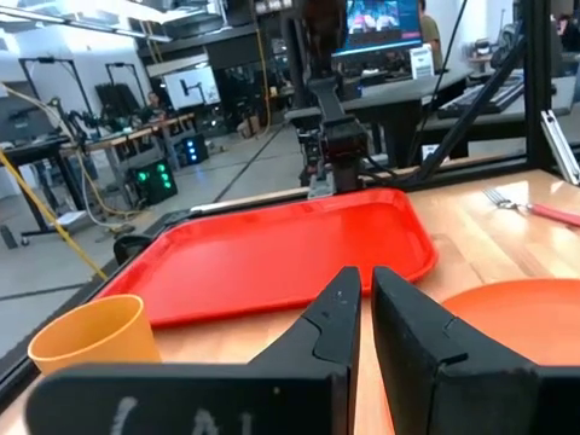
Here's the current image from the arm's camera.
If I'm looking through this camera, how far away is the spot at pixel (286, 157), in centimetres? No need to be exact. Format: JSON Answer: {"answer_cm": 539}
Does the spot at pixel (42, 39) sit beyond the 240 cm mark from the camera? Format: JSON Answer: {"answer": true}
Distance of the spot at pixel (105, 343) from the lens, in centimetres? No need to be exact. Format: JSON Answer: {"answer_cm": 28}
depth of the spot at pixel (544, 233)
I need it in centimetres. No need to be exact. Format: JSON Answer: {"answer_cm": 47}
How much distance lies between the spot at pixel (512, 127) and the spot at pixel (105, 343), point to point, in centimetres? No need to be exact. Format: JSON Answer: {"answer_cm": 93}
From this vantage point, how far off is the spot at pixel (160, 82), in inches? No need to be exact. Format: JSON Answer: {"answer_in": 233}
